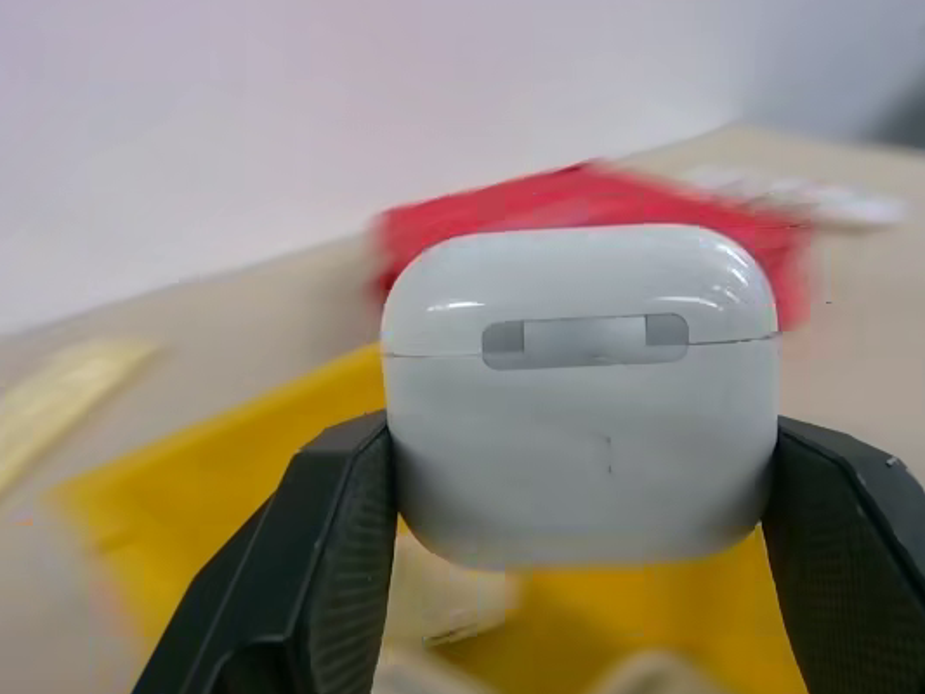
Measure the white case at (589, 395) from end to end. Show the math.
True size: about 5.0 cm
Edge pixels: (387, 403), (776, 389)
Size in pixels = sqrt((776 - 387)^2 + (403 - 389)^2) = 389 px
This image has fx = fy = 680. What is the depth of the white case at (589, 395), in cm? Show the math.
Depth = focal length * true size / size in pixels = 680 * 5.0 / 389 = 8.7 cm
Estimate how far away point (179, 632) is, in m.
0.06
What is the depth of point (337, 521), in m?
0.07
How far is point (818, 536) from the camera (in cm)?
7.9
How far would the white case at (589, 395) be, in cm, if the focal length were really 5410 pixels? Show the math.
Depth = focal length * true size / size in pixels = 5410 * 5.0 / 389 = 69.5 cm
